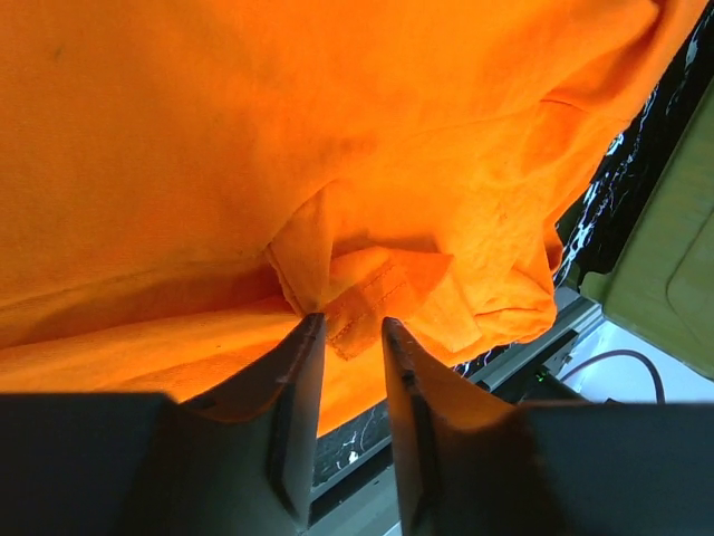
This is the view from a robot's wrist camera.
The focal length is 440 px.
[request] point (658, 53) further than 15 inches from cam
Yes or no?
[reply] No.
[request] Which sits closer to the camera, point (463, 117) or point (275, 73), in this frame?
[reply] Point (275, 73).
[request] From this vantage point, how far off is point (250, 85) in inches?
[reply] ~4.2 inches.
